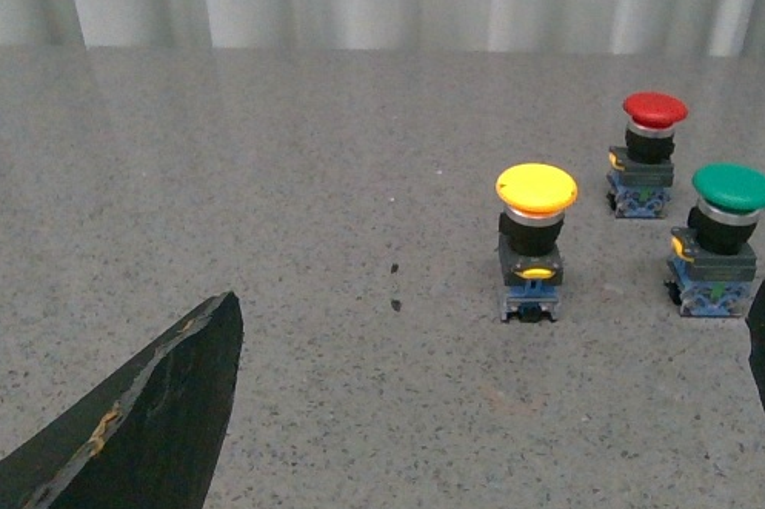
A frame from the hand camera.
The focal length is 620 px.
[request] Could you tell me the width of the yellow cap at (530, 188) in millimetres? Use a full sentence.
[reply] The yellow cap at (530, 188) is approximately 38 mm in width.
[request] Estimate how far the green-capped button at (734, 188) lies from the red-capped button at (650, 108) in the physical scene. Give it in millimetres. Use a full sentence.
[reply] The 3D distance between the red-capped button at (650, 108) and the green-capped button at (734, 188) comes to 96 mm.
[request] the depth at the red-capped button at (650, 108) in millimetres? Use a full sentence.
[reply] The red-capped button at (650, 108) sits 377 mm from the camera.
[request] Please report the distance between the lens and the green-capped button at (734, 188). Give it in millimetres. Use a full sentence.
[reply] The z-distance from the camera to the green-capped button at (734, 188) is 294 mm.
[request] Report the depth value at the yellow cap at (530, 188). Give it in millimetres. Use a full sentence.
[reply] The range from the camera to the yellow cap at (530, 188) is 291 mm.
